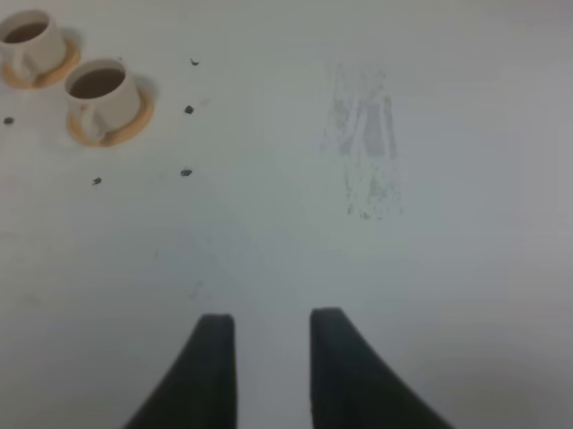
* **the handle located at column 92, row 131 z distance from camera:** 50 cm.
* **lateral gap to the handle located at column 92, row 131:** 12 cm to the left.
